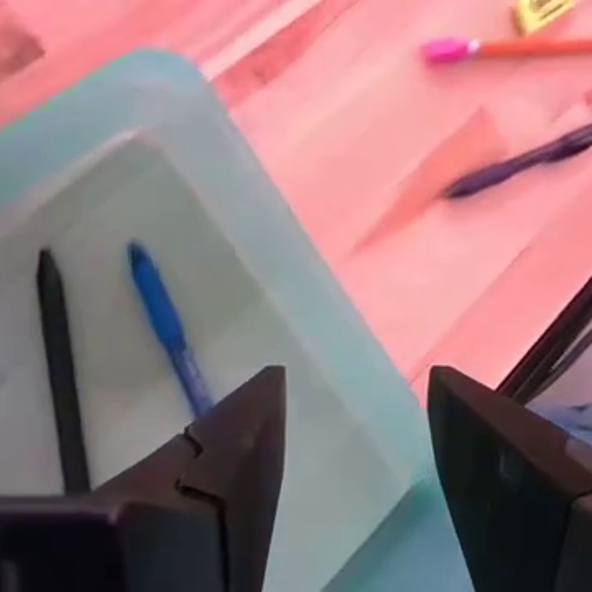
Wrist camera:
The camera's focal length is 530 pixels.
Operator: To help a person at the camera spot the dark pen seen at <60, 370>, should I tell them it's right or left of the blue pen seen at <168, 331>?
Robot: Left.
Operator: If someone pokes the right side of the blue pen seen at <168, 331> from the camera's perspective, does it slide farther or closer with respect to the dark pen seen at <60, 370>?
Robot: Closer.
